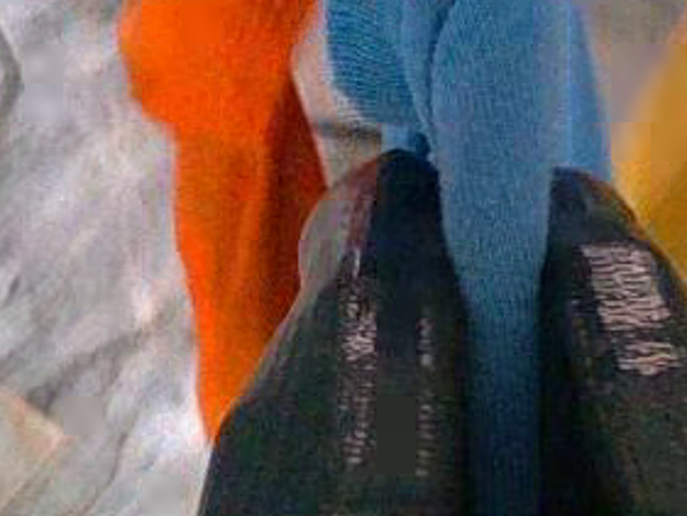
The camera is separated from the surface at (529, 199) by 7 cm.
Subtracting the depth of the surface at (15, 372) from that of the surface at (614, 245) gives -85 cm.
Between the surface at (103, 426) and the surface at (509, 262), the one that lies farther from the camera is the surface at (103, 426).
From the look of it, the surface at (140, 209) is 103 cm from the camera.
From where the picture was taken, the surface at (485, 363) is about 7 cm away.
